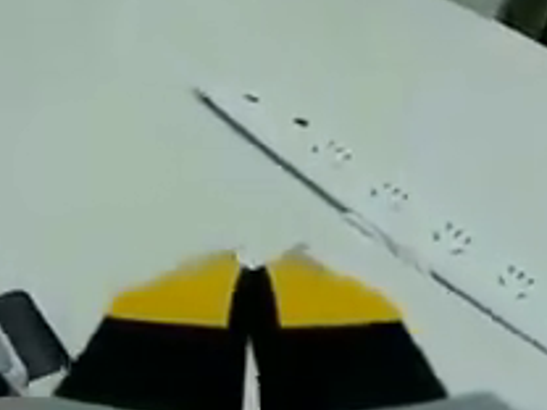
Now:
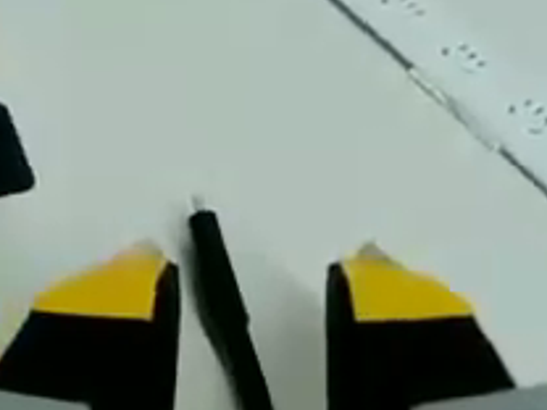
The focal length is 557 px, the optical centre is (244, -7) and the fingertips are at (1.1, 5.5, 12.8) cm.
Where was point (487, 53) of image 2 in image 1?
[410, 186]
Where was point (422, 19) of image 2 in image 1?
[350, 163]
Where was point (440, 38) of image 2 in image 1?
[368, 179]
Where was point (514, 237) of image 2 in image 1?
[450, 344]
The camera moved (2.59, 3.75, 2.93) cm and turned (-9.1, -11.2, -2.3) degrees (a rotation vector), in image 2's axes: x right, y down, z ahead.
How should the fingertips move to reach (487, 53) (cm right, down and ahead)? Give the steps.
Same point in image 1: (410, 186)
Lens distortion: too large to triangulate
Estimated depth: about 25.4 cm
Right of the camera: about 11.9 cm
Down from the camera: about 3.0 cm
From the fingertips = (right, down, depth) - fingertips = (11.9, 3.0, 25.4) - (1.1, 5.5, 12.8) = (10.8, -2.5, 12.6) cm
Between the fingers? no
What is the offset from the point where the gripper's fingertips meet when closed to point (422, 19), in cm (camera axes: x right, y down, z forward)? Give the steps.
Same point in image 1: (350, 163)
Lens distortion: too large to triangulate
Estimated depth: about 26.6 cm
Right of the camera: about 8.8 cm
Down from the camera: about 1.3 cm
From the fingertips = (right, down, depth) - fingertips = (8.8, 1.3, 26.6) - (1.1, 5.5, 12.8) = (7.7, -4.2, 13.8) cm
Between the fingers? no
